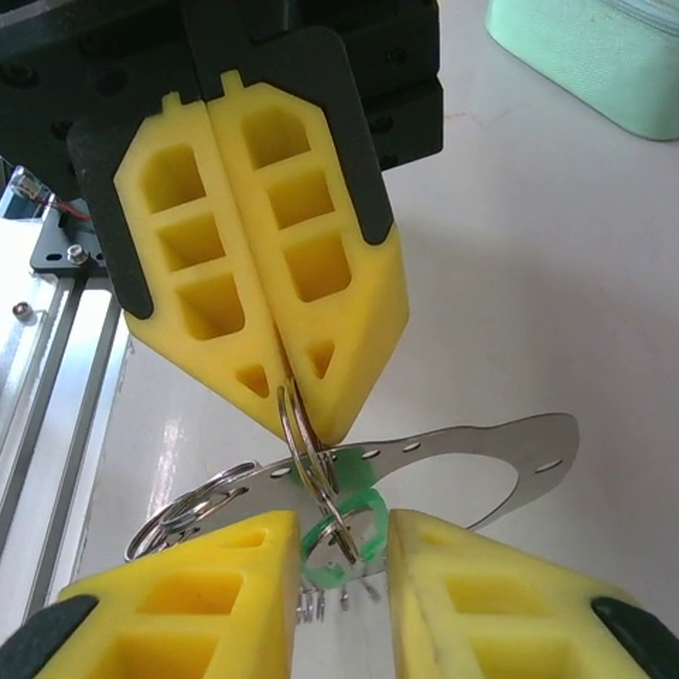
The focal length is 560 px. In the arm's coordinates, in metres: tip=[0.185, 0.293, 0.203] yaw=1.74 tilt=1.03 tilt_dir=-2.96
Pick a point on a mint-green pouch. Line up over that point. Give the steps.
Mint-green pouch: at (665, 67)
Where the gripper would land: (347, 634)
Error right in the image ≈ 0.220 m
Error up in the image ≈ 0.341 m
Image right, in the arm's axes = (cos(yaw), sin(yaw)) = (cos(1.74), sin(1.74)) = (-0.168, 0.986)
Image up, in the arm's axes = (-sin(yaw), cos(yaw)) = (-0.986, -0.168)
Move = error right × image right + error up × image up = 0.220 × (-0.168, 0.986) + 0.341 × (-0.986, -0.168) = (-0.373, 0.160) m
Target = tip + move = (0.185, 0.293) + (-0.373, 0.160) = (-0.188, 0.453) m
Length of the move = √((-0.373)² + 0.160²) = 0.406 m
Already lined up (within 0.02 m)? 0.406 ≥ 0.02, so no
